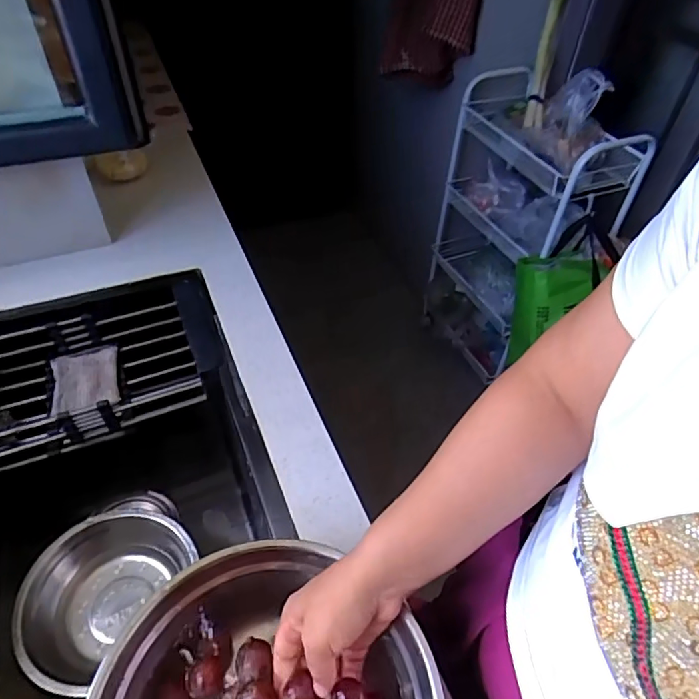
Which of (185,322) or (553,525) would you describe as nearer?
(553,525)

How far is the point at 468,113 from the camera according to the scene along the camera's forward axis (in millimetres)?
1336

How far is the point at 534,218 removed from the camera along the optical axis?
1.272 m

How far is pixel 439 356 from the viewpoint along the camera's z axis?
1.767 meters

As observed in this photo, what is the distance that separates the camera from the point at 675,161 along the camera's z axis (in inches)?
50.08

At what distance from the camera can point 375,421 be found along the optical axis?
175.2 cm

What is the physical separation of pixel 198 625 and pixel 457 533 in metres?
0.241

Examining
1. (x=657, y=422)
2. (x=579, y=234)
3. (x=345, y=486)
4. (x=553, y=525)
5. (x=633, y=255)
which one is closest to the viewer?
(x=657, y=422)

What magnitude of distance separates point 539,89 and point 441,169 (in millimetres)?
522

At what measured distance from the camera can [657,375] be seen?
258 mm

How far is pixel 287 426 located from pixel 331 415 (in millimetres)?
1122

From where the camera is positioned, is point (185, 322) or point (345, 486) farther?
point (185, 322)

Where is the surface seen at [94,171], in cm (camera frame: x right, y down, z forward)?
(-48.3, -33.7, 99.8)

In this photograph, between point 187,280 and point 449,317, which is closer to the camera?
point 187,280

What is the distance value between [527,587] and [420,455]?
135.5cm

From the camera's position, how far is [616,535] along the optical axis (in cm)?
25.0

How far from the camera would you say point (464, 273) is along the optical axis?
1.485 m

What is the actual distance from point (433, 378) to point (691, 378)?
1533mm

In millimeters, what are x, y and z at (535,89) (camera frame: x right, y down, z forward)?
(444, -619, 1258)

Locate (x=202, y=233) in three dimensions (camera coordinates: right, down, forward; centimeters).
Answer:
(-25.1, -19.8, 89.9)

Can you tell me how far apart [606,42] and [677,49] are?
354mm

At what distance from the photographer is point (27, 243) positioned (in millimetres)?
849

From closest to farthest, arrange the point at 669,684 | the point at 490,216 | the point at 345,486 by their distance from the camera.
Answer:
the point at 669,684
the point at 345,486
the point at 490,216
